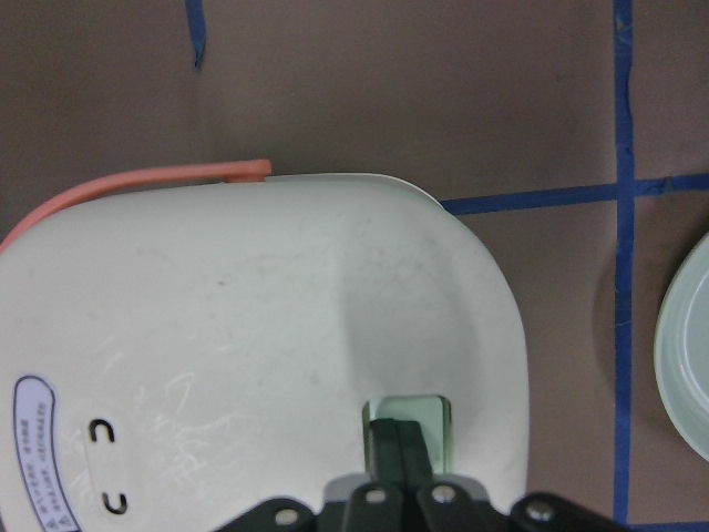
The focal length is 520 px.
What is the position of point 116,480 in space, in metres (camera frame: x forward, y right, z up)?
(0.161, -0.075, -0.067)

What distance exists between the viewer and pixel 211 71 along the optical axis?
0.313m

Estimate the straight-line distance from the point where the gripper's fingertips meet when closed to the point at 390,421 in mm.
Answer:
14

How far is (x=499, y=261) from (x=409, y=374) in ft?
0.636

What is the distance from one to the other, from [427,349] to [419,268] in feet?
0.077

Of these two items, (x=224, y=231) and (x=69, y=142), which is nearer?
(x=224, y=231)

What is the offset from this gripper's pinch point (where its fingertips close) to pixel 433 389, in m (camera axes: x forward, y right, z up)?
(-0.010, 0.011, 0.022)

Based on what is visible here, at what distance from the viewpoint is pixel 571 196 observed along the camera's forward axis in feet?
1.024

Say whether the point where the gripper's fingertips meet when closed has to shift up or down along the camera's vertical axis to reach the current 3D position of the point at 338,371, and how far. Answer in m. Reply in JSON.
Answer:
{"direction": "up", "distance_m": 0.027}

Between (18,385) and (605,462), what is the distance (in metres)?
0.349

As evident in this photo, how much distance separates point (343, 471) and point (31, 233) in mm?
120

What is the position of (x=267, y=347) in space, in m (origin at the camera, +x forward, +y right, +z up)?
(0.149, -0.026, -0.024)

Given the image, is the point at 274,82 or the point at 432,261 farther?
the point at 274,82

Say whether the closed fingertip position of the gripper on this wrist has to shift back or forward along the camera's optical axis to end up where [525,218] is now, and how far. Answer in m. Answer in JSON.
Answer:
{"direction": "forward", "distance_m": 0.157}

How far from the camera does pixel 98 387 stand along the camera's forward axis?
15.4cm

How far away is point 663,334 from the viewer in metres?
0.304

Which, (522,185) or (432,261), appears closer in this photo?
(432,261)

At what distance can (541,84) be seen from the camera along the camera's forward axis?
0.981 feet

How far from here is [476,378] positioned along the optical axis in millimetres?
151

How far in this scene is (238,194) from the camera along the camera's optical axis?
160 millimetres

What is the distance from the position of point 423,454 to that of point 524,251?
214 millimetres

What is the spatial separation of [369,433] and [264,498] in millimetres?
40

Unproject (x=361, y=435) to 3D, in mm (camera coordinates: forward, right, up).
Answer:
(153, 1, -50)

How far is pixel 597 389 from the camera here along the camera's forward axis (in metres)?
0.339

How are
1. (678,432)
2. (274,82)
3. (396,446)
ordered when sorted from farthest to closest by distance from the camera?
(678,432), (274,82), (396,446)

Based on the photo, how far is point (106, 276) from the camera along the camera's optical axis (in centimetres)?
15.0

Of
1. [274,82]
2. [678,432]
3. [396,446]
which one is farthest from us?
[678,432]
